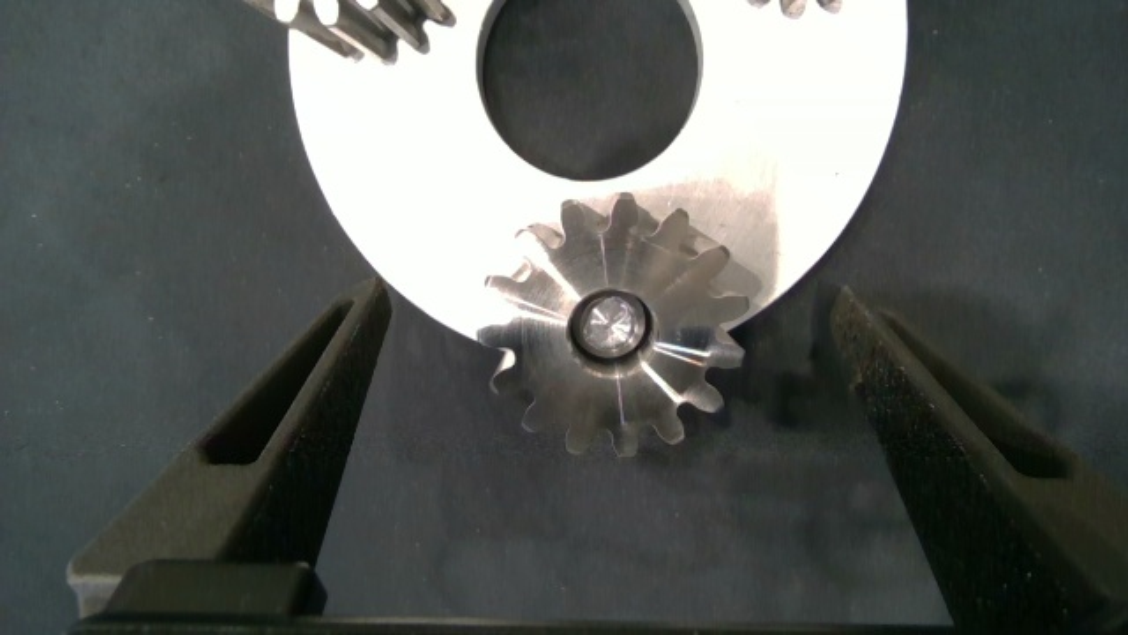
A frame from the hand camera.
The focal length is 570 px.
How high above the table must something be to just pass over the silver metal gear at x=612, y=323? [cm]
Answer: 4.5 centimeters
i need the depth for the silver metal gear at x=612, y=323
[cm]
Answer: 10.3 centimeters
